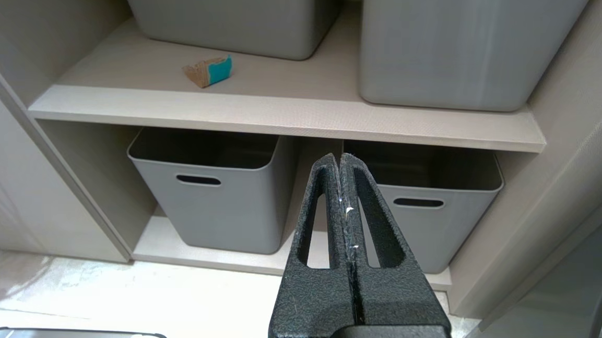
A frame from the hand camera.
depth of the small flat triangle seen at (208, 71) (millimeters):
516
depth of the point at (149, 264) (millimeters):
797
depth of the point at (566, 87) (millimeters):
396
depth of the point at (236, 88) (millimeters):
516
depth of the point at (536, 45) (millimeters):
381
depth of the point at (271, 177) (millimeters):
577
